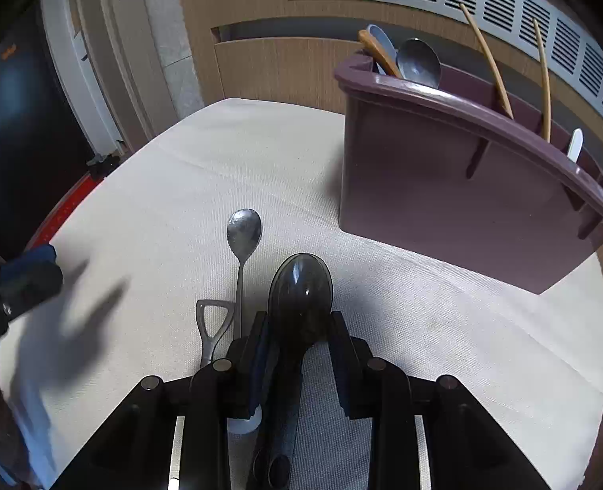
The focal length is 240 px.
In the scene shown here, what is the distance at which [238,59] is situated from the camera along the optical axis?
26.9 cm

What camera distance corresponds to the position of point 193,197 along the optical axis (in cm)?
18.1

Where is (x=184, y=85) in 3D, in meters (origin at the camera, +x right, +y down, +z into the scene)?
(-0.193, -0.271, 0.311)

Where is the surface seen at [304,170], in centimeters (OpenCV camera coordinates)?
(0.3, -6.0, 19.3)

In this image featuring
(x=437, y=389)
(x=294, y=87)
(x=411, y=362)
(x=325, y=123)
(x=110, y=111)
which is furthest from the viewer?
(x=110, y=111)

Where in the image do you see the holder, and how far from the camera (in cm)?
(450, 192), 9.7 cm

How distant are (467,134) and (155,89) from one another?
0.39m

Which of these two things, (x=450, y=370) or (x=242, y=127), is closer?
(x=450, y=370)

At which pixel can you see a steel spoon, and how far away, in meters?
[242,239], 0.154 meters

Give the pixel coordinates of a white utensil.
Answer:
(575,144)

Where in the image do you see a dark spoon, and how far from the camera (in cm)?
(299, 291), 12.0 cm

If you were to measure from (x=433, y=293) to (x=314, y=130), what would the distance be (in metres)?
0.19

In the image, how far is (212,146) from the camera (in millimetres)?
222

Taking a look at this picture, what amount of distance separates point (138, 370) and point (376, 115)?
0.18m

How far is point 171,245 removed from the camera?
0.15 meters

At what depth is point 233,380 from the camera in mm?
69

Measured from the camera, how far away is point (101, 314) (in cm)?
12.4

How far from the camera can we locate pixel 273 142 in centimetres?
21.9

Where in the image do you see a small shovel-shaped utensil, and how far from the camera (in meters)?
(212, 323), 0.124 meters

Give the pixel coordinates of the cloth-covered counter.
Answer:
(148, 192)

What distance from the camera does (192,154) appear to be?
21.6cm

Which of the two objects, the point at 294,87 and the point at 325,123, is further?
the point at 294,87

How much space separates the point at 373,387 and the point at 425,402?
0.02 meters
